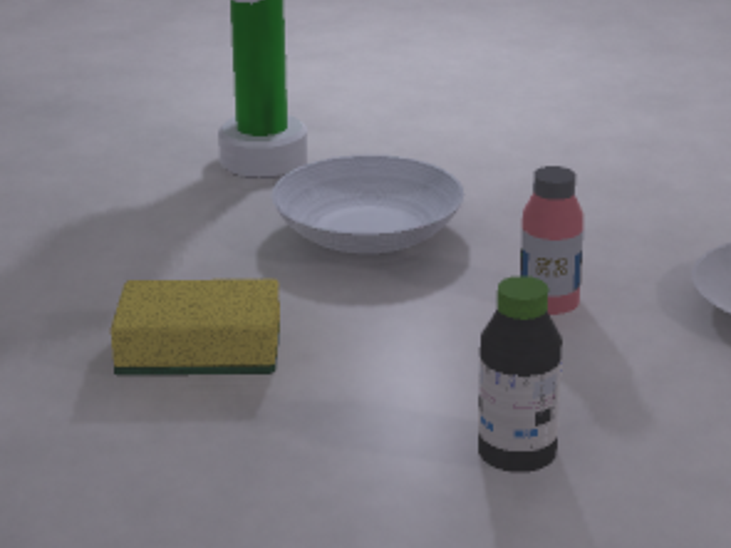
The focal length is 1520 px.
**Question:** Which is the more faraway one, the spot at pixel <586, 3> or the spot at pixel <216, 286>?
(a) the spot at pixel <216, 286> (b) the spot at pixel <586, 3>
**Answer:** b

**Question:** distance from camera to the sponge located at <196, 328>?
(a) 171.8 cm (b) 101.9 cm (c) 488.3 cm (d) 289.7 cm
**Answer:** b

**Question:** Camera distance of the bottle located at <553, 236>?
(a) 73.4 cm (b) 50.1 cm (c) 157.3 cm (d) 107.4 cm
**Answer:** d

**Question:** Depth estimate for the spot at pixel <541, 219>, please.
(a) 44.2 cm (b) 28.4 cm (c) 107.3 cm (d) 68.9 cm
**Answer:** c

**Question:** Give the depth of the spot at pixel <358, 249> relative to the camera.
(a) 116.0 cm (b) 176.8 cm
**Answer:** a

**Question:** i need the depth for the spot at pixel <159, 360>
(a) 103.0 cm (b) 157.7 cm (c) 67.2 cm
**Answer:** a

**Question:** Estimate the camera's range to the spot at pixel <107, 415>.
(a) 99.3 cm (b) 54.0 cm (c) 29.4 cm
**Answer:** a

